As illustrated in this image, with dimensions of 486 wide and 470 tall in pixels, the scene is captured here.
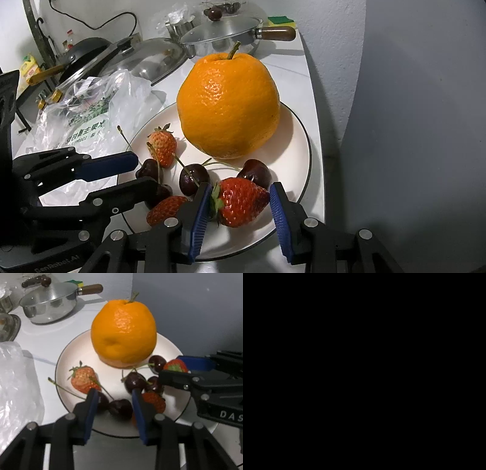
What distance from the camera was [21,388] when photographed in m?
0.126

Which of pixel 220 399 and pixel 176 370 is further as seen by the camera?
pixel 176 370

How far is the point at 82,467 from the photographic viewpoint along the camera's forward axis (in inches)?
4.58

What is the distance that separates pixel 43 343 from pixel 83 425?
0.226 meters

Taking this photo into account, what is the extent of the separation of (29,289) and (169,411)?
529mm

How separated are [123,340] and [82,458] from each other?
146 mm

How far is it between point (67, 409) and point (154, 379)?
0.355ft

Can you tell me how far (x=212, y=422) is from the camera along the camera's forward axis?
15.8 centimetres

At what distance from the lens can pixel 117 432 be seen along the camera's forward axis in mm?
121

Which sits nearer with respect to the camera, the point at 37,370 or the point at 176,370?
the point at 176,370

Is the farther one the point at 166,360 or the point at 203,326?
the point at 203,326

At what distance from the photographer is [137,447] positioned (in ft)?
0.454

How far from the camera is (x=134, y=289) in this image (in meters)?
0.441

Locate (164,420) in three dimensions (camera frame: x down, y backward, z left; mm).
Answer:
(31, -77, -28)

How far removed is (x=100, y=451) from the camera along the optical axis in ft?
0.432

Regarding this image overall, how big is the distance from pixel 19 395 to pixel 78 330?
187mm

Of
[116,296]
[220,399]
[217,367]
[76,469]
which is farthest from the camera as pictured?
[116,296]

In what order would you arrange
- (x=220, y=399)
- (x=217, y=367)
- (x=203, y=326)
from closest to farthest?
(x=220, y=399)
(x=217, y=367)
(x=203, y=326)

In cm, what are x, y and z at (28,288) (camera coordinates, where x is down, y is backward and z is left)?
(-28.4, -30.1, 32.2)

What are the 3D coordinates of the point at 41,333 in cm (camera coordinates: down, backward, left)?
(-8.4, -25.1, 18.3)

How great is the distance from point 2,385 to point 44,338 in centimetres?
15.6

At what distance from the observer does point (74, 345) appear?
0.189 meters

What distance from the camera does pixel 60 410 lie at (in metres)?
0.157
